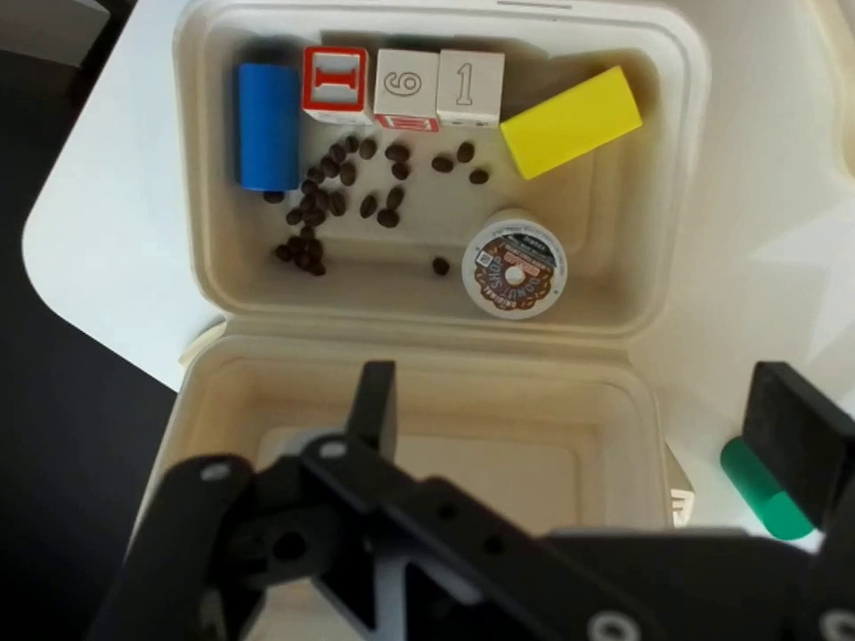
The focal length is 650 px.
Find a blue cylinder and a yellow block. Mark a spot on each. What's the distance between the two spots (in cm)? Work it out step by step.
Blue cylinder: pixel (265, 81), depth ≈ 31.6 cm
Yellow block: pixel (586, 117), depth ≈ 30.6 cm
Difference in the image plane ≈ 15.4 cm
Depth difference = 31.6 - 30.6 = 1.0 cm
Straight-line distance = √(difference in the image plane² + depth difference²) = √(15.4² + 1.0²) = 15.4 cm
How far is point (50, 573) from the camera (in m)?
0.74
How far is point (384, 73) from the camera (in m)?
0.31
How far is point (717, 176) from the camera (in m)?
0.34
